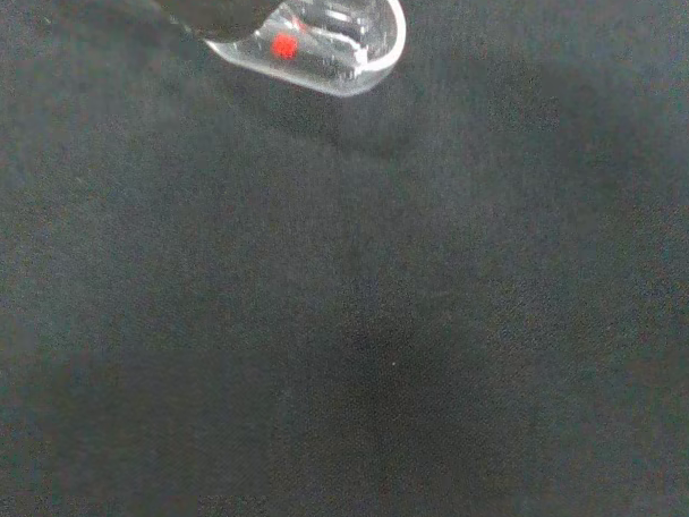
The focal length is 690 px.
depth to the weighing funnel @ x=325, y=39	19.5 cm
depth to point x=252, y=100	20.0 cm
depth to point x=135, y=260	17.7 cm
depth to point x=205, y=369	17.0 cm
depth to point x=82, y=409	16.2 cm
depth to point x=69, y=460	15.7 cm
